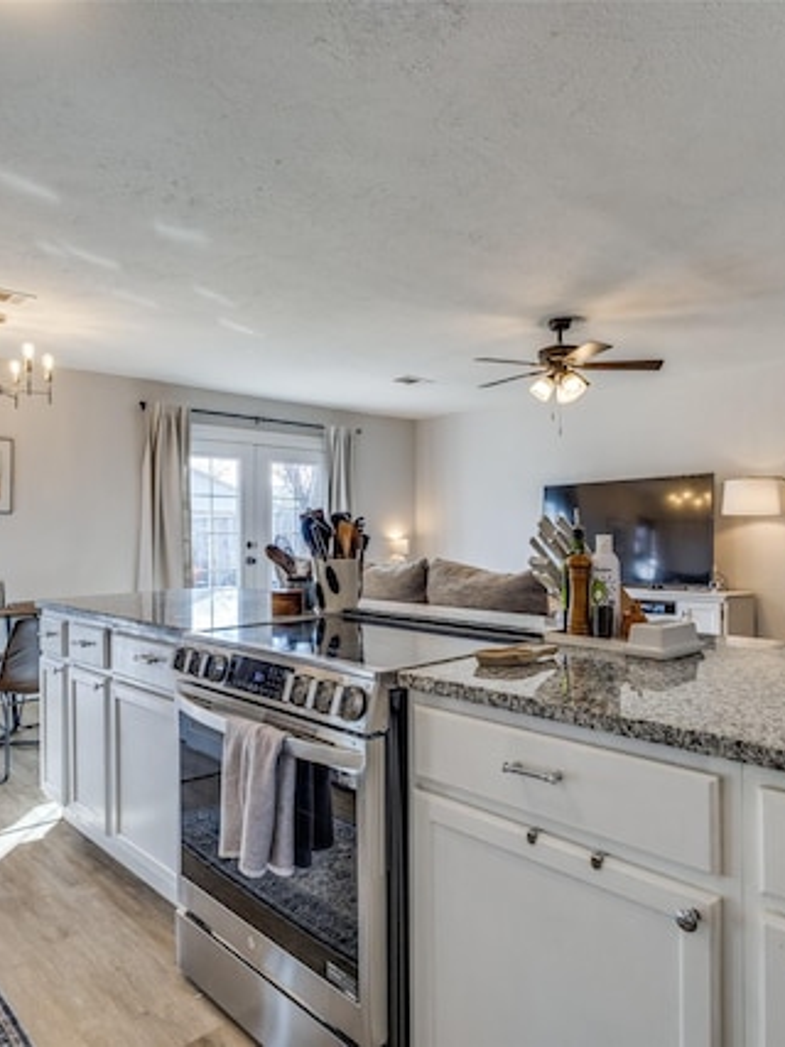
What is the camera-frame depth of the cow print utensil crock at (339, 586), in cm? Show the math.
Edges: (335, 558), (335, 614)
True span across the line of sight ≈ 19.0 cm
Apparent span = 614 - 558 = 56 px
Focal length ≈ 730 px
Distance = focal length * true span / apparent span = 730 * 19.0 / 56 = 247.7 cm
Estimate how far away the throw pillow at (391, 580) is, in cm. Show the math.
Edges: (362, 579), (427, 579)
True span across the line of sight ≈ 32.7 cm
Apparent span = 427 - 362 = 65 px
Distance = focal length * true span / apparent span = 730 * 32.7 / 65 = 367.2 cm
